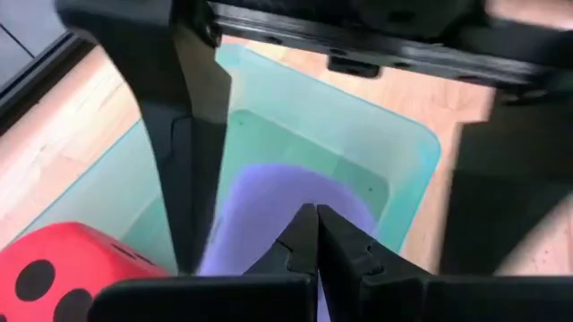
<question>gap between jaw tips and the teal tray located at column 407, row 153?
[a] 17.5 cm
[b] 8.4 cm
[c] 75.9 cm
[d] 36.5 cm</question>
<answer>[a] 17.5 cm</answer>
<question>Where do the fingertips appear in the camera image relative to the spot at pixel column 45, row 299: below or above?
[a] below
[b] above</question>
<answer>[b] above</answer>
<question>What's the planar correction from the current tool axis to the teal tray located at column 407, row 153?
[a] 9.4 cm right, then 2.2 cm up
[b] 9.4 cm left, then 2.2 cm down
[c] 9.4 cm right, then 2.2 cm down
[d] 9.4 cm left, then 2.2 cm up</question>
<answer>[c] 9.4 cm right, then 2.2 cm down</answer>
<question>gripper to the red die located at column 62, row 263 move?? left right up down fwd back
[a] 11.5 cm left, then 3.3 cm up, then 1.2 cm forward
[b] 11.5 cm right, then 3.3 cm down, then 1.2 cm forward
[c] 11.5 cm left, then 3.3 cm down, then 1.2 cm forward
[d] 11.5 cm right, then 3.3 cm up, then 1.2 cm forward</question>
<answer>[c] 11.5 cm left, then 3.3 cm down, then 1.2 cm forward</answer>
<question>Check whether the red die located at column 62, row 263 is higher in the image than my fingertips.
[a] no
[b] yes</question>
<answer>[a] no</answer>
